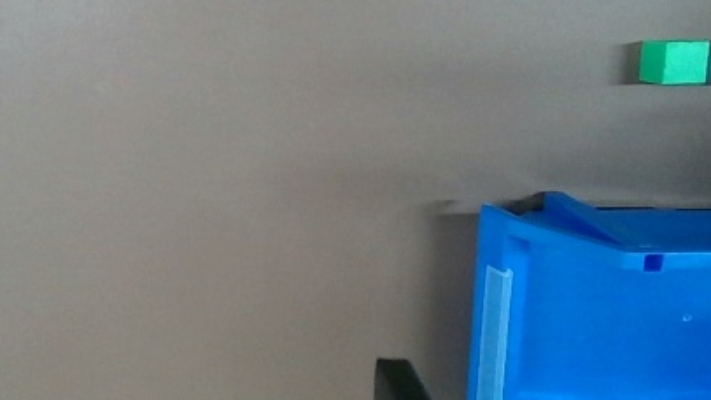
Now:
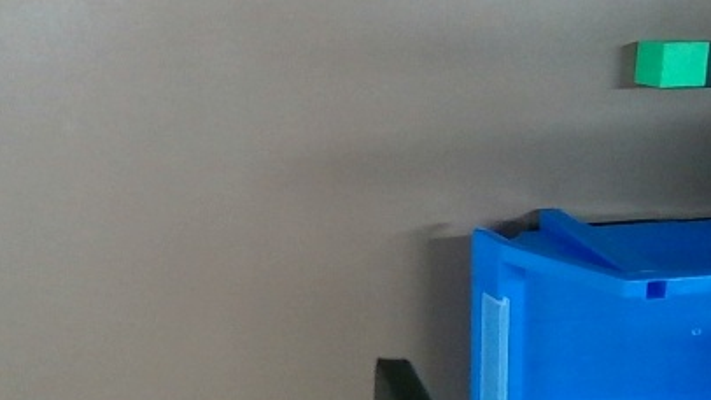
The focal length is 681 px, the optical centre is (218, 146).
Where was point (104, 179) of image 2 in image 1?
[130, 141]
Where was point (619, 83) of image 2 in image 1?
[624, 79]
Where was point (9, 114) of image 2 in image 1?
[43, 73]
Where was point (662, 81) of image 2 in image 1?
[665, 78]
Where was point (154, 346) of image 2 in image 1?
[169, 305]
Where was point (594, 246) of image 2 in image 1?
[597, 224]
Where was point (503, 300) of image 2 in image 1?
[506, 272]
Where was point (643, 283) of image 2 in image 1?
[641, 256]
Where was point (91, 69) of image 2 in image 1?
[125, 34]
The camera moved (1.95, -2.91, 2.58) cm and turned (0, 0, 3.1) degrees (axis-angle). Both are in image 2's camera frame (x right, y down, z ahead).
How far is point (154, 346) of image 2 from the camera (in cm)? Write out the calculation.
Match in image 1: (169, 305)
Lens distortion: small
Corrected for the turn = (169, 305) rotated by (0, 0, -3.1) degrees = (178, 307)
Disparity in y = 307 - 346 = -39 px
Pixels from centre = 307 - 146 = 161 px
Depth = (focal length * move down - pixels from centre * move ahead) / disparity = (681 * (-2.91) - 161 * 2.58) / (-39) = (-1981.71 - 415.38) / (-39) = -2397.09 / (-39) = 61.5 cm
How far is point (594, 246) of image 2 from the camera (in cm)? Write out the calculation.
Match in image 1: (597, 224)
Lens distortion: small
Corrected for the turn = (597, 224) rotated by (0, 0, -3.1) degrees = (601, 203)
Disparity in y = 203 - 246 = -43 px
Pixels from centre = 203 - 146 = 57 px
Depth = (focal length * move down - pixels from centre * move ahead) / disparity = (681 * (-2.91) - 57 * 2.58) / (-43) = (-1981.71 - 147.06) / (-43) = -2128.77 / (-43) = 49.5 cm
